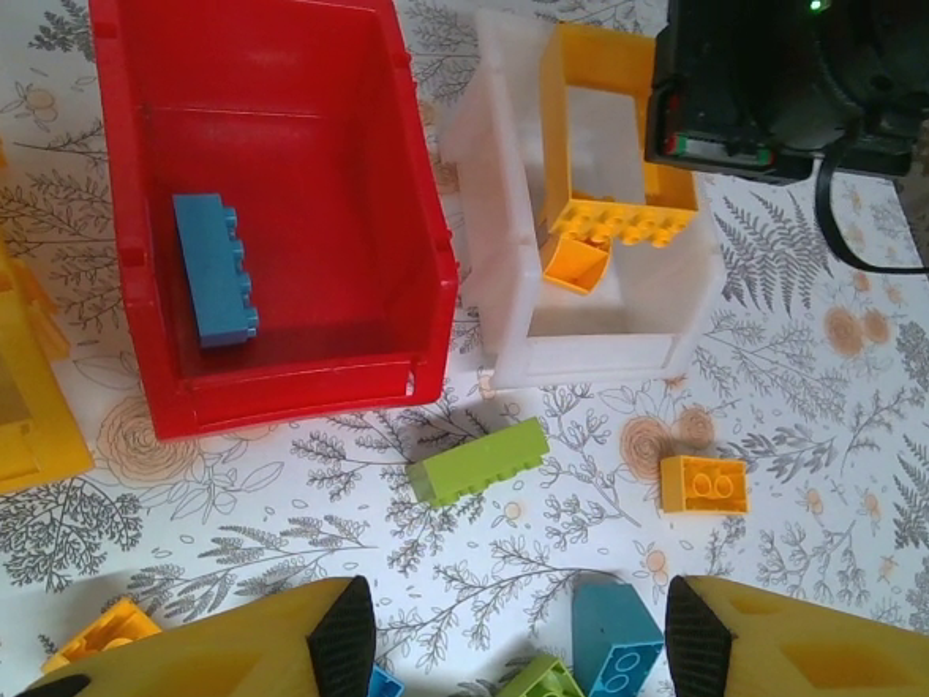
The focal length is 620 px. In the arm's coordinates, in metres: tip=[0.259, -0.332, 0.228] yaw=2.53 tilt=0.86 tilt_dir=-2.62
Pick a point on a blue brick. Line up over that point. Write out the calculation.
Blue brick: at (212, 248)
Where the gripper would land: (316, 584)
Gap right in the image ≈ -0.059 m
Gap up in the image ≈ 0.137 m
Image right, in the arm's axes = (cos(yaw), sin(yaw)) = (cos(2.53), sin(2.53)) = (-0.819, 0.574)
Image up, in the arm's axes = (-sin(yaw), cos(yaw)) = (-0.574, -0.819)
Move = gap right × image right + gap up × image up = -0.059 × (-0.819, 0.574) + 0.137 × (-0.574, -0.819) = (-0.030, -0.146) m
Goal = tip + move = (0.259, -0.332) + (-0.030, -0.146) = (0.229, -0.478) m
Length of the move = √((-0.030)² + (-0.146)²) = 0.149 m
Lined up before moving (within 0.02 m)? 0.149 ≥ 0.02, so no
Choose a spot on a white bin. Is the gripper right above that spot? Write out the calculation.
White bin: at (577, 339)
Where the gripper would land: (316, 584)
Gap right in the image ≈ 0.111 m
Gap up in the image ≈ 0.117 m
Image right, in the arm's axes = (cos(yaw), sin(yaw)) = (cos(2.53), sin(2.53)) = (-0.819, 0.574)
Image up, in the arm's axes = (-sin(yaw), cos(yaw)) = (-0.574, -0.819)
Move = gap right × image right + gap up × image up = 0.111 × (-0.819, 0.574) + 0.117 × (-0.574, -0.819) = (-0.158, -0.032) m
Goal = tip + move = (0.259, -0.332) + (-0.158, -0.032) = (0.101, -0.364) m
Length of the move = √((-0.158)² + (-0.032)²) = 0.161 m
Lined up (within 0.02 m)? 0.161 ≥ 0.02, so no
